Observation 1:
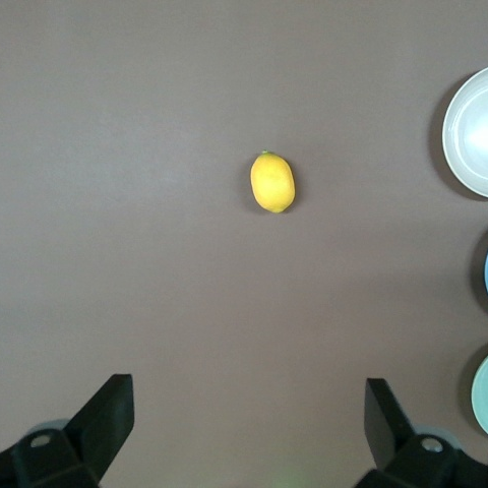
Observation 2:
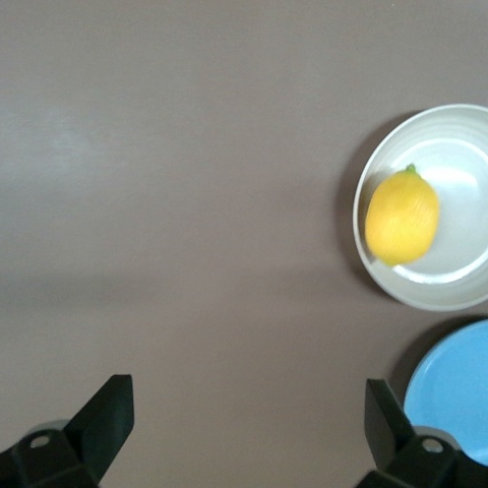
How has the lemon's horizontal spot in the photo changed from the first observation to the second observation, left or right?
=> Right
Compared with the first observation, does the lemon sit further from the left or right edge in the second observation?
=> Left
